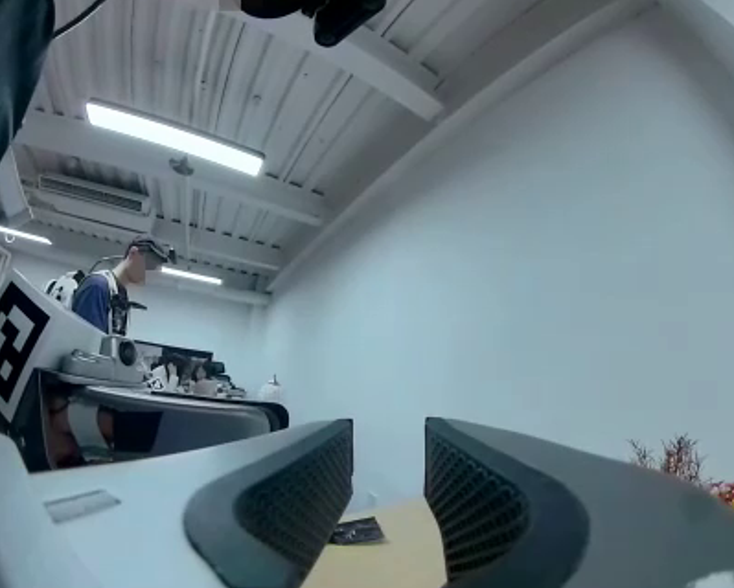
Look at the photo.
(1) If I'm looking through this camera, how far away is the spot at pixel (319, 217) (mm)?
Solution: 2735 millimeters
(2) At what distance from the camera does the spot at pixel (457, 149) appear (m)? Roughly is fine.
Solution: 1.42 meters
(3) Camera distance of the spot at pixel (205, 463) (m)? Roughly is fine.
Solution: 0.07 meters
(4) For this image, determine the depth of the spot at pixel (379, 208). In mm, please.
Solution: 2055 millimeters
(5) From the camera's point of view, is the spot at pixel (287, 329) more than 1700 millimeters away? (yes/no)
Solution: yes
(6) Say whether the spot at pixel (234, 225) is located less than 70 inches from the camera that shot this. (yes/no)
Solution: no
